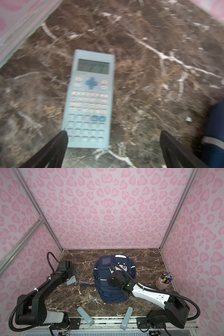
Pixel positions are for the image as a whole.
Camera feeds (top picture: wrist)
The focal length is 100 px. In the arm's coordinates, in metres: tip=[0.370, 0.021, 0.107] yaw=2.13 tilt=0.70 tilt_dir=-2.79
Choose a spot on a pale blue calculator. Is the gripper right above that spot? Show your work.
Pale blue calculator: pixel (89, 98)
Going straight down, the gripper lands at: (104, 122)
Gap right in the picture ≈ -0.027 m
Gap up in the picture ≈ 0.038 m
Picture right, in the arm's axes = (cos(yaw), sin(yaw)) = (cos(2.13), sin(2.13)) = (-0.531, 0.848)
Picture up, in the arm's axes = (-sin(yaw), cos(yaw)) = (-0.848, -0.531)
Move = gap right × picture right + gap up × picture up = -0.027 × (-0.531, 0.848) + 0.038 × (-0.848, -0.531) = (-0.018, -0.043) m
New position = tip + move = (0.370, 0.021) + (-0.018, -0.043) = (0.352, -0.022) m
Distance to move = √((-0.018)² + (-0.043)²) = 0.047 m
Lined up (within 0.02 m)? 0.047 ≥ 0.02, so no
